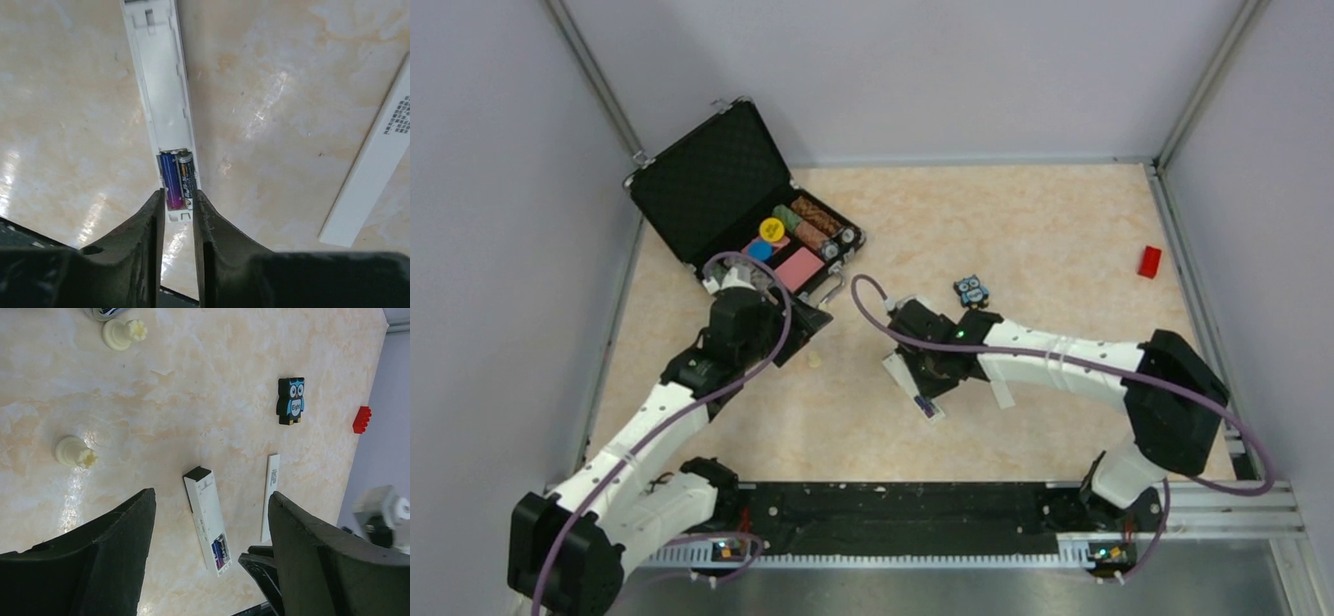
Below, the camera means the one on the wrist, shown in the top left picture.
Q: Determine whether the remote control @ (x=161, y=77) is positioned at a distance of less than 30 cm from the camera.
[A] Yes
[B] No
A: A
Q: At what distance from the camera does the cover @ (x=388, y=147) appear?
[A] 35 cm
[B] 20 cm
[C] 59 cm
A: B
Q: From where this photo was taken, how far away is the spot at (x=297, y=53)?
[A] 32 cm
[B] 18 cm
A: B
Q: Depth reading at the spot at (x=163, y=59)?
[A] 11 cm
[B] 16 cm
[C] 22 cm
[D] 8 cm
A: B
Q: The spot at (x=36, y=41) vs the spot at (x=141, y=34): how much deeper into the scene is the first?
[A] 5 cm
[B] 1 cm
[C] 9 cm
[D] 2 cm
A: D
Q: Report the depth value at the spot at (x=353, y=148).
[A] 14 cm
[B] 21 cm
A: B
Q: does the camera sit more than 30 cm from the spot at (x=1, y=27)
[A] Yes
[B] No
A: B
